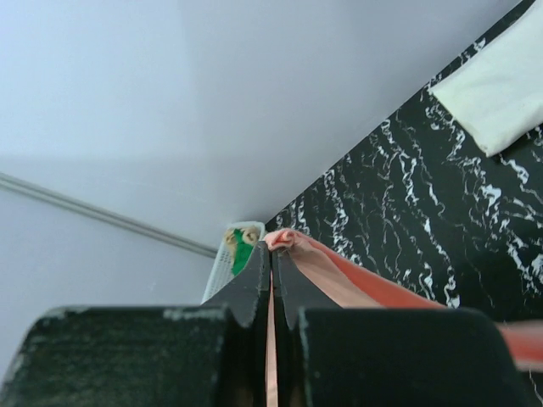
[request] Is the gap between the camera and pixel column 400, row 67 smaller than 0.33 metres?
[reply] No.
[request] Pick the nearer of pixel column 318, row 121 and pixel column 389, row 253.
[reply] pixel column 389, row 253
[request] Which one is deeper in the image, pixel column 288, row 187 or pixel column 233, row 113?
[reply] pixel column 288, row 187
[request] what depth is pixel column 416, row 106 at
Use meters. Digits only.
[reply] 0.792
[request] So how far away from us is pixel column 47, row 217 in this picture? Use meters. Digits only.
[reply] 0.961
[request] What is the direct line distance between pixel column 288, row 187 and pixel column 318, row 121? Use meters. Digits only.
[reply] 0.255
